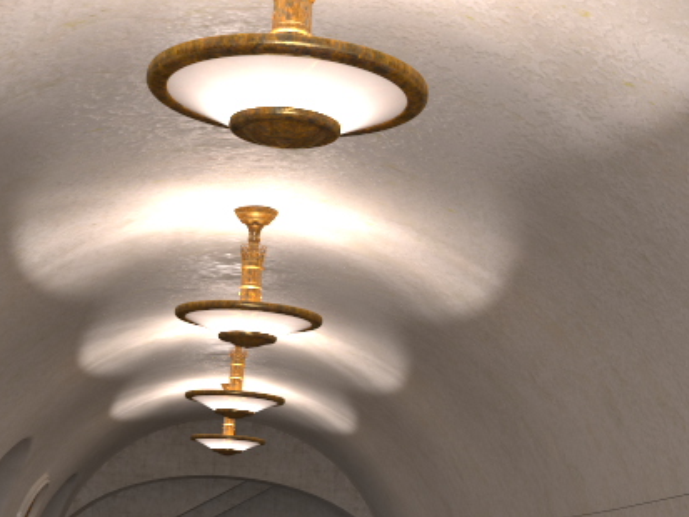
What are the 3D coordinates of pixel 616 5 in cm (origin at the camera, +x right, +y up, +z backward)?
(103, 95, -573)

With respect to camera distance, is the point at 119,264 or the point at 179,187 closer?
the point at 179,187

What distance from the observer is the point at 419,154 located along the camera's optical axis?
8.29 m

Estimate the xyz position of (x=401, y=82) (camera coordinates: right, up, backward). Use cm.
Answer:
(19, 60, -513)

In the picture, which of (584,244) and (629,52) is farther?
(584,244)

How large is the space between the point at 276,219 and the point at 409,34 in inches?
152

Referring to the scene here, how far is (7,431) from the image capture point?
14.6 metres

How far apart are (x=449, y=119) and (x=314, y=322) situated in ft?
8.88

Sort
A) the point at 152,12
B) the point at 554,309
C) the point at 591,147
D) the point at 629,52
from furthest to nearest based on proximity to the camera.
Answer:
the point at 554,309 > the point at 591,147 > the point at 152,12 > the point at 629,52

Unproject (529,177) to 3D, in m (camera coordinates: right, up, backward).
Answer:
(0.97, 0.42, -7.85)

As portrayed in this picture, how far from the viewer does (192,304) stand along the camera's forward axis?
972 centimetres

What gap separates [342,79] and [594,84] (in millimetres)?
1760

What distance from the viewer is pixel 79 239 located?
10058mm

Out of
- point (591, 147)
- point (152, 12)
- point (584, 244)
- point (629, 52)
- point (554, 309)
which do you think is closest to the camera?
point (629, 52)

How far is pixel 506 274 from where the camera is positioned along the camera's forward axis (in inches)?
376

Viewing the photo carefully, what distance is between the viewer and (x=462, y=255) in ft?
32.1

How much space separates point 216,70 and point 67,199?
416 cm

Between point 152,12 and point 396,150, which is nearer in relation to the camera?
point 152,12

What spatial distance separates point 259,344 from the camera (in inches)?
393

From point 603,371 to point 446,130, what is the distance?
2.41 m

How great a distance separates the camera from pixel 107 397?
17723mm

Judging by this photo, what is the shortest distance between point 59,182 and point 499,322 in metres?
3.50

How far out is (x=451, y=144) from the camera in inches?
313
